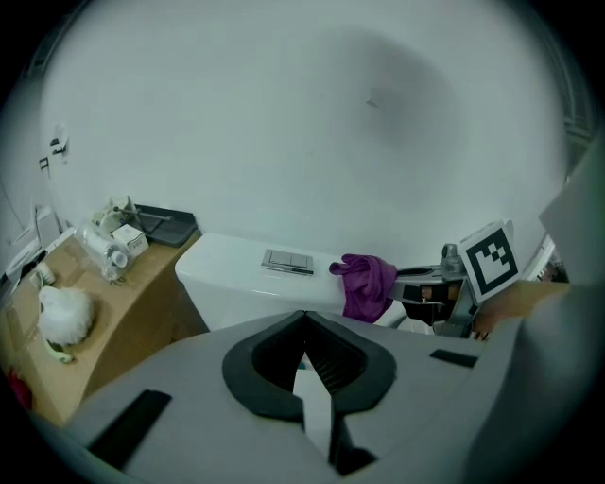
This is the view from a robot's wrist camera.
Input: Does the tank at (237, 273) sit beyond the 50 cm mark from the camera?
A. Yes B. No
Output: B.
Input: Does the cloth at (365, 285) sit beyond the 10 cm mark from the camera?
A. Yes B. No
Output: A.
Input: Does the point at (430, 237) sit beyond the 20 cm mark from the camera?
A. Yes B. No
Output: A.
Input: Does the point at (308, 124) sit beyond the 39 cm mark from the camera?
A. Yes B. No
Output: B.
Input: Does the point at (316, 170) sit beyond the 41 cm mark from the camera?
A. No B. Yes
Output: A.
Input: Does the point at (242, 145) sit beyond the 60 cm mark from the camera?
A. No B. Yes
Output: A.
